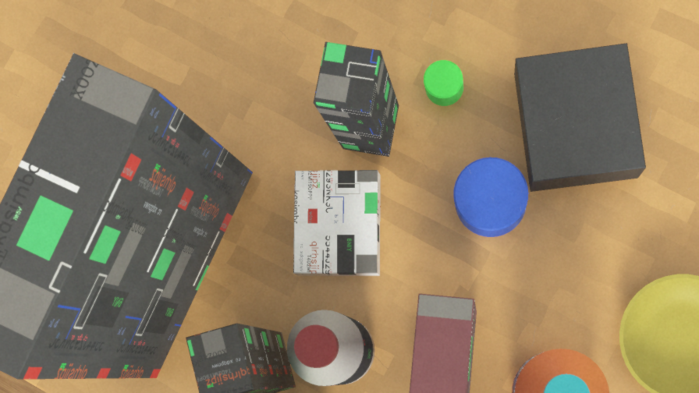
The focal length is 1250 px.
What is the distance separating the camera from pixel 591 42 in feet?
3.403

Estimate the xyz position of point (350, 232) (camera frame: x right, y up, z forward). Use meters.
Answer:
(0.001, -0.029, 1.009)

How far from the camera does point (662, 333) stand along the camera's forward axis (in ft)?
3.261

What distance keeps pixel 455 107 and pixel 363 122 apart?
0.521ft

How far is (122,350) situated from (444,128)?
1.063ft

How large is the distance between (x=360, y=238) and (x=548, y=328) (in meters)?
0.168

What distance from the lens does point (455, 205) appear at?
3.265ft

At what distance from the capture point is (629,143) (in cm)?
96.7

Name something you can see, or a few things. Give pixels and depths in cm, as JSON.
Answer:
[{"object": "cylinder", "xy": [491, 196], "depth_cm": 98.0}, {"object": "box", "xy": [240, 360], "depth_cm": 84.2}]

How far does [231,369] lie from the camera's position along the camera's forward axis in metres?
0.842

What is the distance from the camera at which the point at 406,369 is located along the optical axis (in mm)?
1016

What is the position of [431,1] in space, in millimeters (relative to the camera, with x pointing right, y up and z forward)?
(69, 165, 1057)

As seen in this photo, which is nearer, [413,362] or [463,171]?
[413,362]

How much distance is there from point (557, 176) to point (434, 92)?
0.123 metres

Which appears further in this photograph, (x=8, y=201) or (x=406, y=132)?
(x=406, y=132)

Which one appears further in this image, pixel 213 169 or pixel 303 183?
pixel 303 183

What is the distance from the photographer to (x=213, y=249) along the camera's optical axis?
1.036 m

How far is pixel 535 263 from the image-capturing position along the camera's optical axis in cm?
101.7
